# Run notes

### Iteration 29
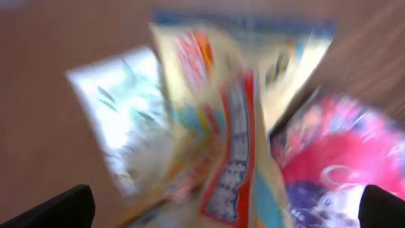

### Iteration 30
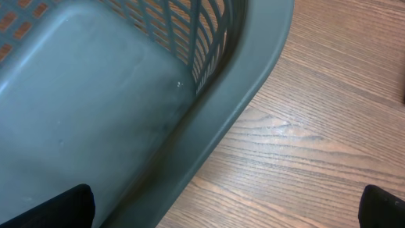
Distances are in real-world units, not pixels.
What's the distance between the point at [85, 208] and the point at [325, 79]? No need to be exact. 373 millimetres.
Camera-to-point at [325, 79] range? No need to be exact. 376 millimetres.
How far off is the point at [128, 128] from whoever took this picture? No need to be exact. 367 millimetres.
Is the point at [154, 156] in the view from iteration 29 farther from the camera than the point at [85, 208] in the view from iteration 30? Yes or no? Yes.
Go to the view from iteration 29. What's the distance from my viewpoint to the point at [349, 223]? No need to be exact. 161 millimetres.
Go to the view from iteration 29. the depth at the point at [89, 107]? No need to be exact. 240 millimetres.
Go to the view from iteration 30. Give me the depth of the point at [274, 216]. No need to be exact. 363 millimetres.
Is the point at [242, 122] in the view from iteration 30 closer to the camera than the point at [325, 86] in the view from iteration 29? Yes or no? No.
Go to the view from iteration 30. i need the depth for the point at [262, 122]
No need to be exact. 373 millimetres.
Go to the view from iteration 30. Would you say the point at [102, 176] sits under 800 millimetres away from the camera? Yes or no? Yes.
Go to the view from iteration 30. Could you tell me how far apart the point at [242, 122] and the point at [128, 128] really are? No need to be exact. 162 millimetres.
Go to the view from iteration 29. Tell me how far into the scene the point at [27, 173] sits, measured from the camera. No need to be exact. 262 millimetres.
